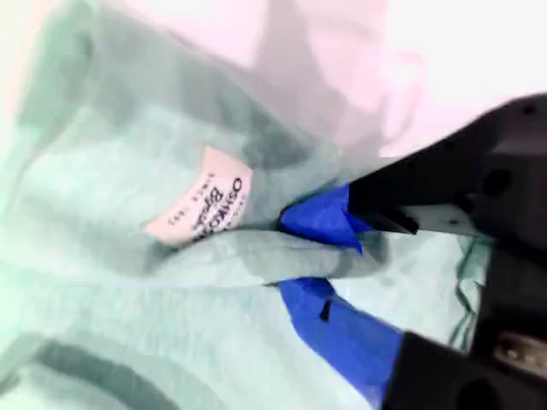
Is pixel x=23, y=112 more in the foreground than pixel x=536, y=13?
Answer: yes
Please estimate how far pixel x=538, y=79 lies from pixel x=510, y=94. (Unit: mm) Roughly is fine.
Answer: about 30 millimeters
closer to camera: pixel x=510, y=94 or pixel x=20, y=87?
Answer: pixel x=20, y=87
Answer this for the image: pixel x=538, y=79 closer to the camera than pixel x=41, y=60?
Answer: no
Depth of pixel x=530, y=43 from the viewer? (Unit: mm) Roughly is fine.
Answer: about 197 millimeters
